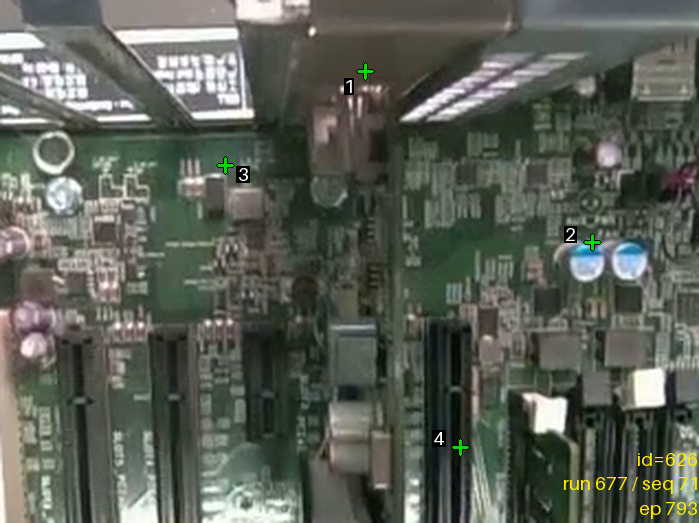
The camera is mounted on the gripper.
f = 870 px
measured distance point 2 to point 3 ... 83 mm
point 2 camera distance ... 197 mm
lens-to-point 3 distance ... 192 mm
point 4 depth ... 196 mm
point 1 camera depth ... 116 mm
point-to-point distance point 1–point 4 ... 107 mm
